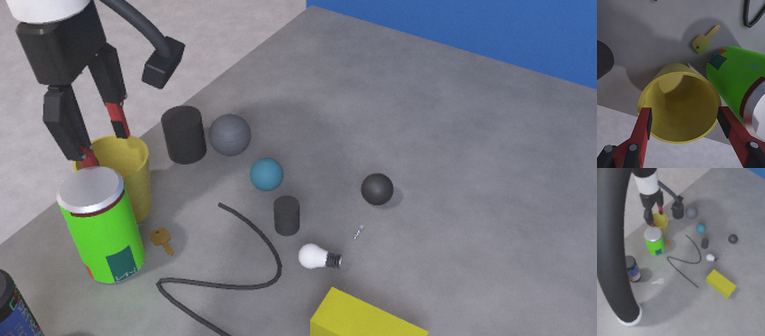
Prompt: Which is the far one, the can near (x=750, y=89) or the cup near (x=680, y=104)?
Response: cup

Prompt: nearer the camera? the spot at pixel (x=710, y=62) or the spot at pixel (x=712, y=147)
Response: spot at pixel (x=710, y=62)

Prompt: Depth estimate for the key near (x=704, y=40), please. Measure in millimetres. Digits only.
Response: 195

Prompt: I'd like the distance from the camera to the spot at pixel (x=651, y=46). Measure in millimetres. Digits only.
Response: 196

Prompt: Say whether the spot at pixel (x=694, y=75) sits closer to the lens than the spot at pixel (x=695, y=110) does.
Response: yes

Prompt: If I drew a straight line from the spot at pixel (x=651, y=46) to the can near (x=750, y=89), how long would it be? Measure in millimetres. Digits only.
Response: 144

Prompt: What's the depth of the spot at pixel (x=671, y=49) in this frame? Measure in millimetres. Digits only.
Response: 200

